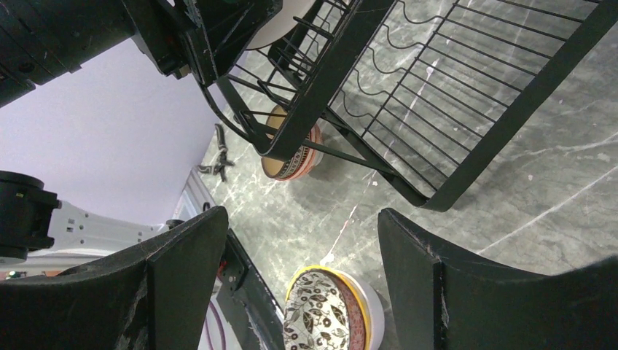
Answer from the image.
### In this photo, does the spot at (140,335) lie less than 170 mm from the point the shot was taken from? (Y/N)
Y.

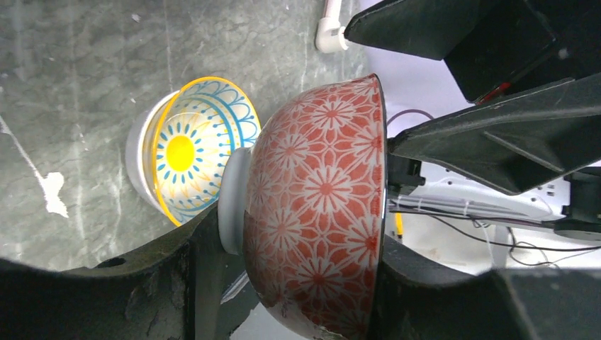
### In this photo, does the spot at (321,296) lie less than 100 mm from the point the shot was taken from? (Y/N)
Y.

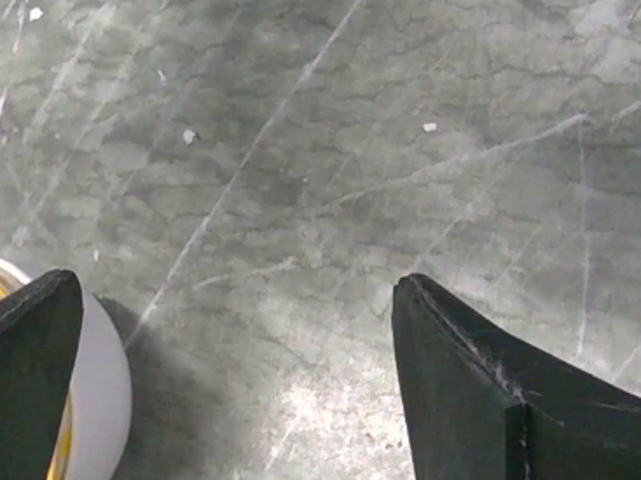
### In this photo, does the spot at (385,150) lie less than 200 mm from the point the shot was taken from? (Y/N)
N.

